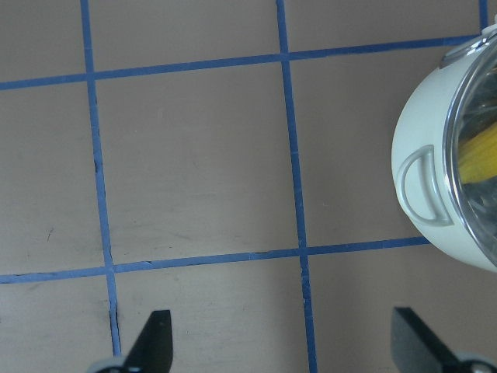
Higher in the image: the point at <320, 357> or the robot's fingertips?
the robot's fingertips
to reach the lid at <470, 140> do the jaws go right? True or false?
true
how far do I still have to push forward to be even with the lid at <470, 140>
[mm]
215
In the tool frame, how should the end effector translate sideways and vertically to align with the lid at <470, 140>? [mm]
212 to the right and 84 up
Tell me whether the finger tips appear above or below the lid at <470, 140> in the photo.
below
